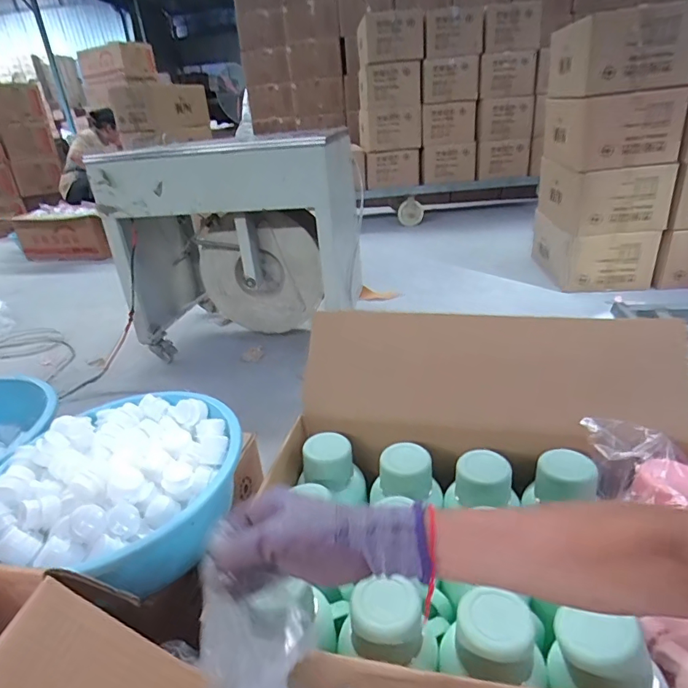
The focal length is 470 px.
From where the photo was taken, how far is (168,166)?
4.535 feet

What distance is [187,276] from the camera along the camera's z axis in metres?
1.961

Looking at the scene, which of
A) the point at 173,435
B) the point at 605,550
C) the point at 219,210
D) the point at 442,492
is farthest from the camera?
the point at 219,210

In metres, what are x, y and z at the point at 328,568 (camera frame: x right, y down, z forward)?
(-0.011, 0.162, 0.336)

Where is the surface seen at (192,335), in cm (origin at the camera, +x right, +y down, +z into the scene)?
(-64.9, -3.6, 200.0)

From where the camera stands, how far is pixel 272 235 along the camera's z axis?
5.260 ft

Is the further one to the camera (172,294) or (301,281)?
(172,294)

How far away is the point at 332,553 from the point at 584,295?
2.101 meters

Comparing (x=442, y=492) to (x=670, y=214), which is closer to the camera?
(x=442, y=492)

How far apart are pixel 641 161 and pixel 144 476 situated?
196.3 centimetres

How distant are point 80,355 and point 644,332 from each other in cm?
186.6

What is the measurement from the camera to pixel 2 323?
6.979ft

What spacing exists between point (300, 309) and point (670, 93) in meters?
1.493

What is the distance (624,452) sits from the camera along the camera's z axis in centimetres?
70.2

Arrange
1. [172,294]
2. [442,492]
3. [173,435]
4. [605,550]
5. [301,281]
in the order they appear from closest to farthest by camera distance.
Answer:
[605,550], [173,435], [442,492], [301,281], [172,294]

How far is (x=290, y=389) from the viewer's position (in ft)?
5.417

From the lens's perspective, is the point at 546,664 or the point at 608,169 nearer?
the point at 546,664

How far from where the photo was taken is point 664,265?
6.368 feet

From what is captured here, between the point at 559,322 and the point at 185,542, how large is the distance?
0.699 metres

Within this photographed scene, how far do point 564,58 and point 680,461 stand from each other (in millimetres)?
1514

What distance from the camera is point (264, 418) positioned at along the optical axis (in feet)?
5.380

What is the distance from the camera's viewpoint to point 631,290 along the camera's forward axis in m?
2.036

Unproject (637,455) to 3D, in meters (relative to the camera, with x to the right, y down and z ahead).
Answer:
(0.435, 0.165, 0.690)
